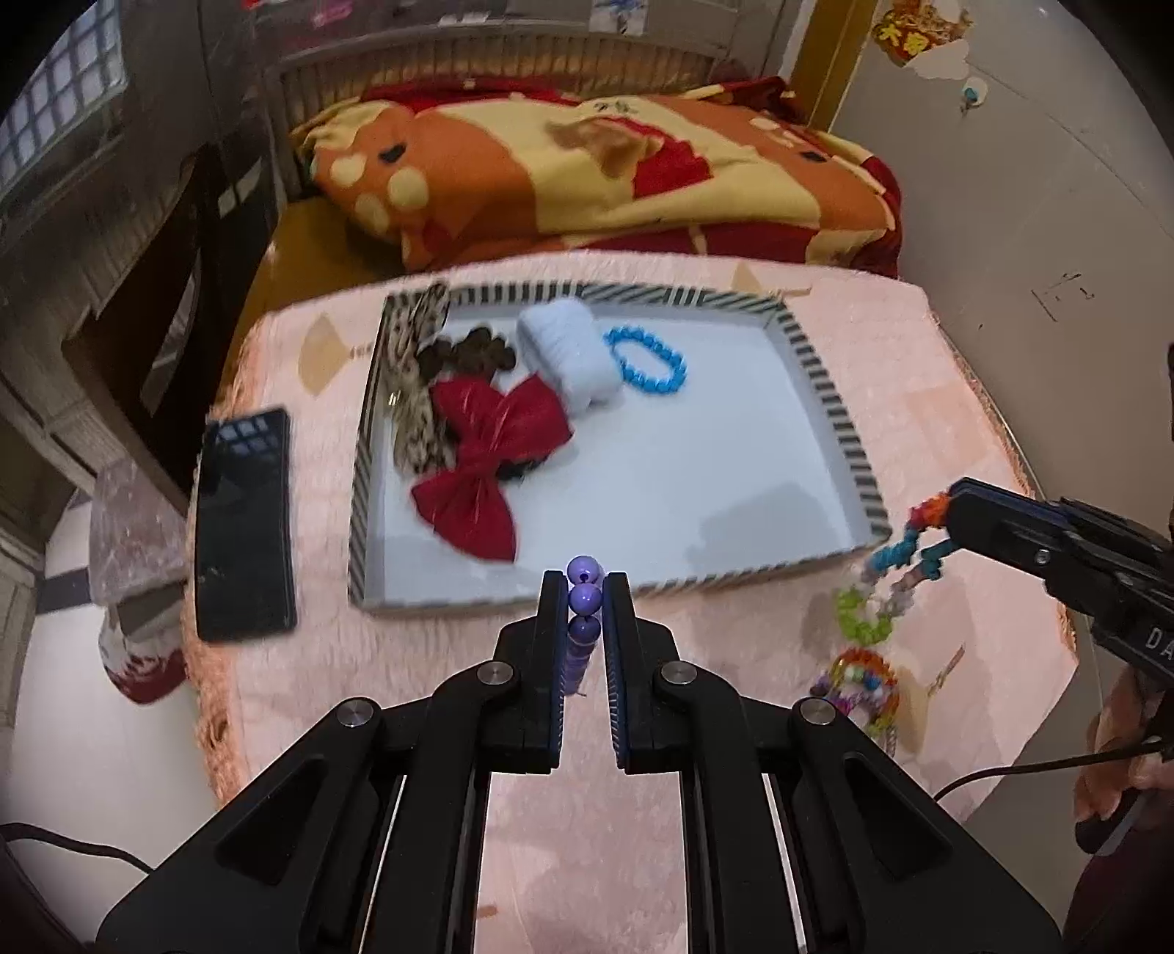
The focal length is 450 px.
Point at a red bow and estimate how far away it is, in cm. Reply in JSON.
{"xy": [519, 425], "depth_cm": 25.4}
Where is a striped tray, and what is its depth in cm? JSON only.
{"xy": [743, 475], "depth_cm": 29.7}
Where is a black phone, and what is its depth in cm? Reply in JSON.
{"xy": [242, 505], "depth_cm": 23.2}
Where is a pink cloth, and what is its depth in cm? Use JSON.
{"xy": [580, 869], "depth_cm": 17.2}
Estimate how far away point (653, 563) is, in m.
0.26
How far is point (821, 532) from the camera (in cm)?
28.3
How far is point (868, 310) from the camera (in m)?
0.42
